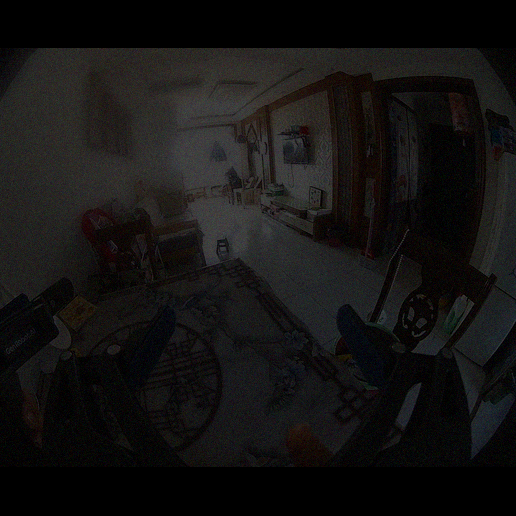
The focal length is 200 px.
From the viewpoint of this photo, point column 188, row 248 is 2.25 meters away.
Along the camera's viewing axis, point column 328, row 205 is 2.77 meters out.
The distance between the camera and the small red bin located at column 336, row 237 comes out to 2.46 meters.
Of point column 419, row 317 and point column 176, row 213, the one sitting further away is point column 176, row 213.
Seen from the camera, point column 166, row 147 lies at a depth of 3.03 meters.
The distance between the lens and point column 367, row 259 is 1.99 meters.
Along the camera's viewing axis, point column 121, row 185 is 1.88 meters out.
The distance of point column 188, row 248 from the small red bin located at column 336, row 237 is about 1.86 meters.
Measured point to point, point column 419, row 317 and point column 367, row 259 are 1.67 meters apart.
